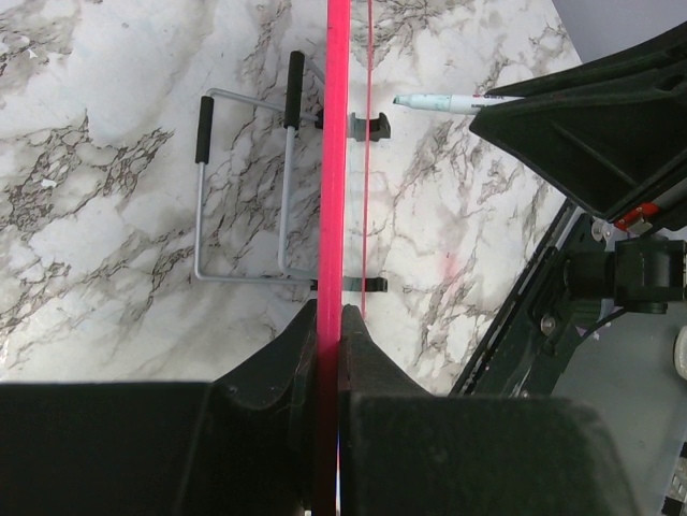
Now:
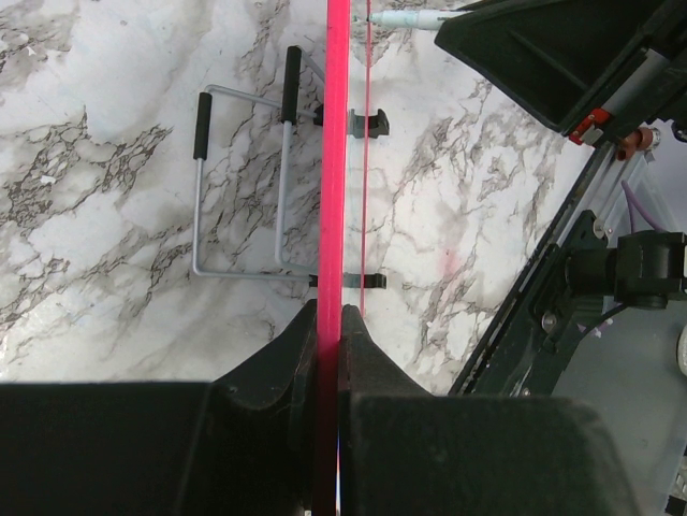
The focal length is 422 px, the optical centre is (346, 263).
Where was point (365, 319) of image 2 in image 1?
[366, 322]
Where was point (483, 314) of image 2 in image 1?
[483, 317]
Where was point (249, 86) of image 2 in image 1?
[251, 89]
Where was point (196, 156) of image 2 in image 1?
[198, 160]
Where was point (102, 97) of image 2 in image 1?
[103, 100]
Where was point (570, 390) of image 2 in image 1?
[569, 391]
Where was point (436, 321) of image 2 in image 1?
[436, 324]
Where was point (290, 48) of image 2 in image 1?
[293, 53]
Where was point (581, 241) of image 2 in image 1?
[580, 244]
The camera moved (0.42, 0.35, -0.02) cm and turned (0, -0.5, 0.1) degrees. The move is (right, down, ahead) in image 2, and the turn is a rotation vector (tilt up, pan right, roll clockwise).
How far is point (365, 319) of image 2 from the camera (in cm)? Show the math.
Same point in image 1: (366, 322)
Lens distortion: small
Without the rotation = (366, 322) rotated by (0, 0.5, -0.1) degrees = (370, 322)
Shift in x = 370 − 365 = 5 px, too small to triangulate
Estimated depth ≈ 41.2 cm
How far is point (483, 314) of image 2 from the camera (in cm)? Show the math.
Same point in image 1: (483, 317)
Lens distortion: small
Without the rotation = (483, 317) rotated by (0, 0.5, -0.1) degrees = (487, 317)
Shift in x = 487 − 483 = 4 px, too small to triangulate
Estimated depth ≈ 49.6 cm
